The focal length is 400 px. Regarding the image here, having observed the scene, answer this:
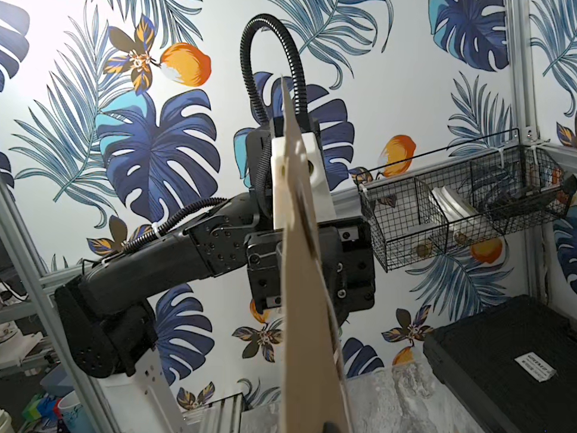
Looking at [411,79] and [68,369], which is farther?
[68,369]

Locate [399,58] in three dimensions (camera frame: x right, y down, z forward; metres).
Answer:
(0.217, -0.287, 0.764)

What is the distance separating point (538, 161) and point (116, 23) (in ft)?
2.693

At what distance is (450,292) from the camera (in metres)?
0.913

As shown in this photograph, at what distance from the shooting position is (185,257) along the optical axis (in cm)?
44.8

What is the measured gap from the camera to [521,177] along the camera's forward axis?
805 millimetres

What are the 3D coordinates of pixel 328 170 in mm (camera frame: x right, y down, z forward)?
(85, -89, 816)

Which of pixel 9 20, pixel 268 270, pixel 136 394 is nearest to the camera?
pixel 268 270

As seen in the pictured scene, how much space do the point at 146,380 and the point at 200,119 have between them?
0.439 m

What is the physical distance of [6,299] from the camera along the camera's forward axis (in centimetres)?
99.6

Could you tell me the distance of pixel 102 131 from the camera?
77.1cm

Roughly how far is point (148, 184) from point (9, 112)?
25.4 centimetres

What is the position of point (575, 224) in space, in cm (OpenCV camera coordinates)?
(56.9, 1.5, 74.6)

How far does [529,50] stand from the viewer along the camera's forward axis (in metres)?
0.746

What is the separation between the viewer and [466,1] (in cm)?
74.3

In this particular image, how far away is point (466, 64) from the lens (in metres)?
0.772

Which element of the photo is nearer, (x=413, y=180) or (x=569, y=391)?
(x=569, y=391)

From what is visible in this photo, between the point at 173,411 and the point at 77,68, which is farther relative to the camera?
the point at 77,68

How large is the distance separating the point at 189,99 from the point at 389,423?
0.694m

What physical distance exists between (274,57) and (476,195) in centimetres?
48.7

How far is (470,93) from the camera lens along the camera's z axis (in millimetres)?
787

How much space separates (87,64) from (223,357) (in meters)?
0.617

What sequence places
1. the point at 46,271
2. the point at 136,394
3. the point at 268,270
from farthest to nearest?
1. the point at 46,271
2. the point at 136,394
3. the point at 268,270
